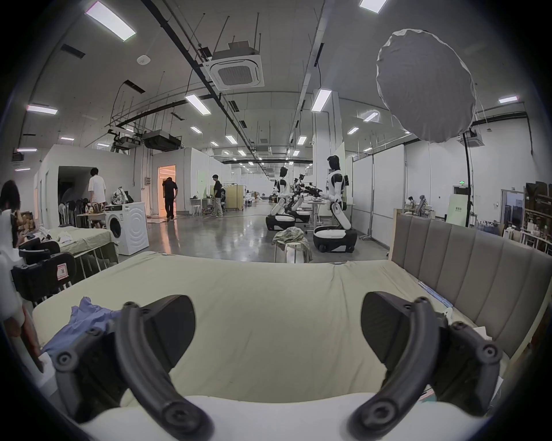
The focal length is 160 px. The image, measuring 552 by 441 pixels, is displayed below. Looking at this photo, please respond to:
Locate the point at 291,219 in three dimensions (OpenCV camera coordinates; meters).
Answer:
(0.370, -0.024, 3.747)

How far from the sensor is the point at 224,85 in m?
2.33

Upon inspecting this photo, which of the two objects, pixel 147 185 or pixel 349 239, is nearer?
pixel 349 239

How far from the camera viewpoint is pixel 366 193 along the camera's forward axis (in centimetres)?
312.9

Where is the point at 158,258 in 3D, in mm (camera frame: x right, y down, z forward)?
(-851, 275, 973)

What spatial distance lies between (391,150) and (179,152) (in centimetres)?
671.9

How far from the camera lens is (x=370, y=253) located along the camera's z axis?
2306mm

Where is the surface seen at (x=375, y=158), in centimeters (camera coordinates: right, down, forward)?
(196.7, -123.5, 271.2)

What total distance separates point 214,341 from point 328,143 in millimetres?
5410

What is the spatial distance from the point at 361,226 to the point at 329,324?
3.40 meters

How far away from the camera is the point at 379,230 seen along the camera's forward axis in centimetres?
270.9

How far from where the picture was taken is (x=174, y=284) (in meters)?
0.69

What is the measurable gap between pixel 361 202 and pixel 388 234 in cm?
115.0

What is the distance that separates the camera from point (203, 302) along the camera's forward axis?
0.59 metres

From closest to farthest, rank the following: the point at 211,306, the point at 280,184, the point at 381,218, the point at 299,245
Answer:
1. the point at 211,306
2. the point at 299,245
3. the point at 381,218
4. the point at 280,184

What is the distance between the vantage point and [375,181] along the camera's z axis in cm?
277.3

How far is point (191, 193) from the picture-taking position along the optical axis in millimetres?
5601

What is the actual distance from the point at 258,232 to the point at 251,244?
771mm

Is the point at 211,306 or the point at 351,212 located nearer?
the point at 211,306

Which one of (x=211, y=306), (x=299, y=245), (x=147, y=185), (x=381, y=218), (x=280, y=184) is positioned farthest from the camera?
(x=147, y=185)

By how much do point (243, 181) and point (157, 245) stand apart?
4225 mm

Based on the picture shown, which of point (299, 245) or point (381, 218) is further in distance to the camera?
point (381, 218)

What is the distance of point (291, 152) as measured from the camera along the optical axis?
239.80 inches
